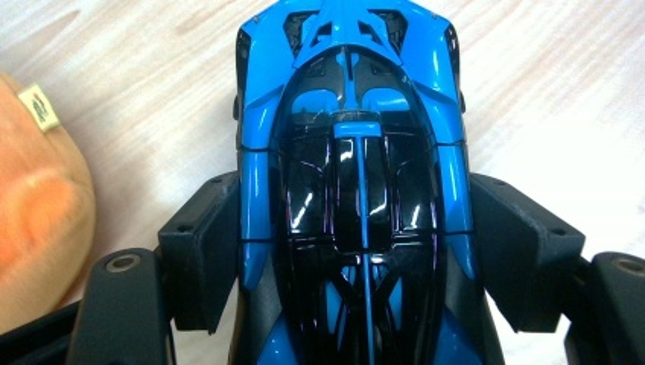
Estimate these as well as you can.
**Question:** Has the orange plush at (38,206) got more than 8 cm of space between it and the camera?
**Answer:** Yes.

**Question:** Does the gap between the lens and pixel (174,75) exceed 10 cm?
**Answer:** Yes.

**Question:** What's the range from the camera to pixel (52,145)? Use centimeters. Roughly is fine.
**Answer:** The camera is 13 cm from pixel (52,145).

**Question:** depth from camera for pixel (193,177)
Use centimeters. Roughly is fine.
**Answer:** The camera is 16 cm from pixel (193,177).

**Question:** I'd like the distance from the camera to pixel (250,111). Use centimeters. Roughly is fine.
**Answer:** I'd estimate 9 cm.

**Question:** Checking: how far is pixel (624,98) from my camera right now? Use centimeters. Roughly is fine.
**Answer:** Around 16 cm.

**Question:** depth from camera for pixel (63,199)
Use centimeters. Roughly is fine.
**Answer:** 12 cm, roughly.

